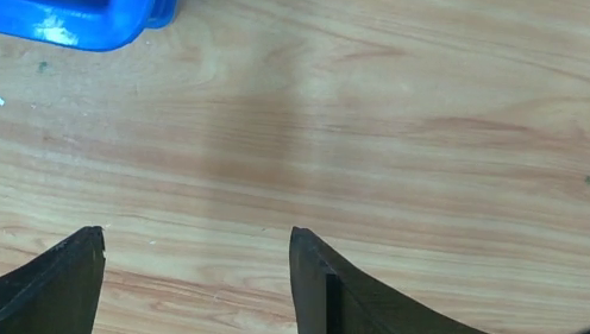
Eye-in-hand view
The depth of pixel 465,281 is 245 mm.
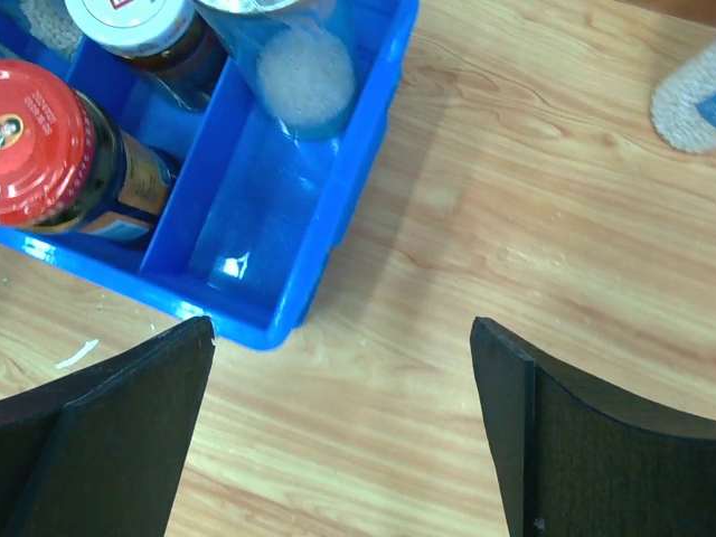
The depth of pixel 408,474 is 311 mm.
